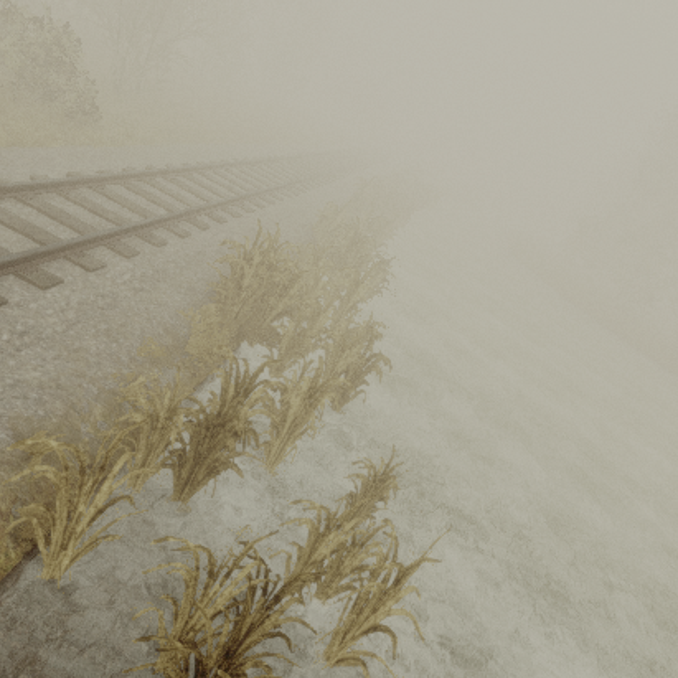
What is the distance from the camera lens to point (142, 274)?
8693 millimetres

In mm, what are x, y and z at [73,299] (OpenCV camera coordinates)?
(-3483, -497, 7152)

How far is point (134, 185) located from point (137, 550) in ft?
28.8

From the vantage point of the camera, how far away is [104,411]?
6060 mm

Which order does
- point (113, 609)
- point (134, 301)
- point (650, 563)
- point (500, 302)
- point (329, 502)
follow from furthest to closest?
1. point (500, 302)
2. point (650, 563)
3. point (134, 301)
4. point (329, 502)
5. point (113, 609)

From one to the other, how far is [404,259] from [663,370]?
58.8 ft

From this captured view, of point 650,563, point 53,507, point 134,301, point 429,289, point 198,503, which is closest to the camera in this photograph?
point 53,507

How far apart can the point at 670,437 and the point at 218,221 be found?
17599 mm

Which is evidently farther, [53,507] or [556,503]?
[556,503]

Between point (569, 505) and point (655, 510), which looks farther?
point (655, 510)

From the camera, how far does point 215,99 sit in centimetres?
3199

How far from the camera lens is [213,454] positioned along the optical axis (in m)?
5.57

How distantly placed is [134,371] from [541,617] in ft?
21.3

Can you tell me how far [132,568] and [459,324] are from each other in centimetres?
1506

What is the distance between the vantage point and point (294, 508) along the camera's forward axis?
22.3 ft

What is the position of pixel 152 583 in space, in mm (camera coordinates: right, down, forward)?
(-1786, 2362, 5020)

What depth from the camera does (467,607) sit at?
6.69 meters

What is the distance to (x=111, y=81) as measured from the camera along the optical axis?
21.0m

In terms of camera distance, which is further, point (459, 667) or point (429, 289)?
point (429, 289)

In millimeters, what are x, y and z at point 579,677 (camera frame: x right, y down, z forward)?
(3162, 4437, 6526)
